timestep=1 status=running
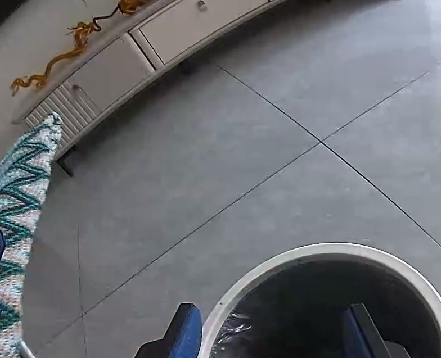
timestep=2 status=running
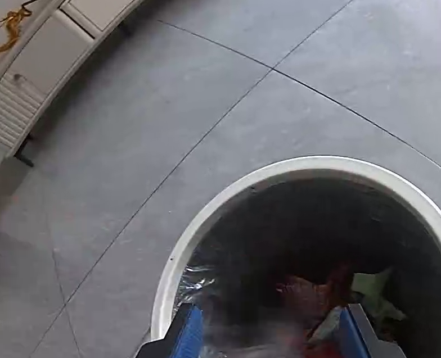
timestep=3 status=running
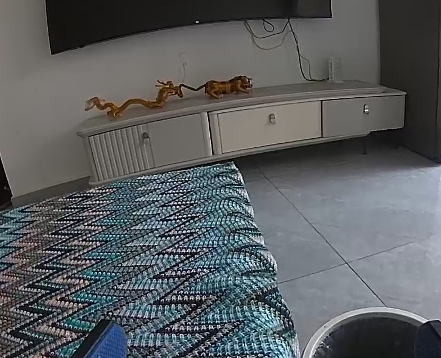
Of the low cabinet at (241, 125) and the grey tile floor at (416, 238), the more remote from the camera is the low cabinet.
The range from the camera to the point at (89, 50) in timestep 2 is 4.4 ft.
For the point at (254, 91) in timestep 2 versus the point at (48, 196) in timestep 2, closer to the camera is the point at (254, 91) in timestep 2.
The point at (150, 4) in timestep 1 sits 4.4 ft from the camera.
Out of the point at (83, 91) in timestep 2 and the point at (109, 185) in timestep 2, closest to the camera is the point at (109, 185) in timestep 2.
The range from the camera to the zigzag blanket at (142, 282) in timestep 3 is 1.1 ft.
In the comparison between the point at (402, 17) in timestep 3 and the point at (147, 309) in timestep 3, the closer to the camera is the point at (147, 309) in timestep 3.
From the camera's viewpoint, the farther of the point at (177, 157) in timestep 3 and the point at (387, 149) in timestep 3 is the point at (387, 149) in timestep 3.
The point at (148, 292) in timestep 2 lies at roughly 2.2 ft from the camera.
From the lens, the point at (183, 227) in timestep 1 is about 2.9 ft away.
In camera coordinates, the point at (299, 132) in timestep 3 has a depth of 5.9 ft.
